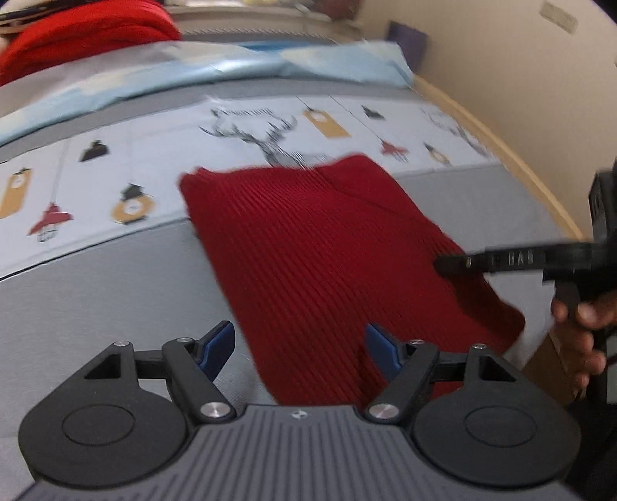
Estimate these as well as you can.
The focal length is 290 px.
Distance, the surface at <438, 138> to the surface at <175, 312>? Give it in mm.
702 millimeters
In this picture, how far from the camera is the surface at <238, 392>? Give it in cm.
21.9 centimeters
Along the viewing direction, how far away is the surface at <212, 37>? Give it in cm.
87.2 centimeters
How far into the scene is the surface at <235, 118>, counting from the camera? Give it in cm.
48.4 centimeters
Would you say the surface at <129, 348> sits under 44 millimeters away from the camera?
no
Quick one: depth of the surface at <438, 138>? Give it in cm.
63.0 centimeters
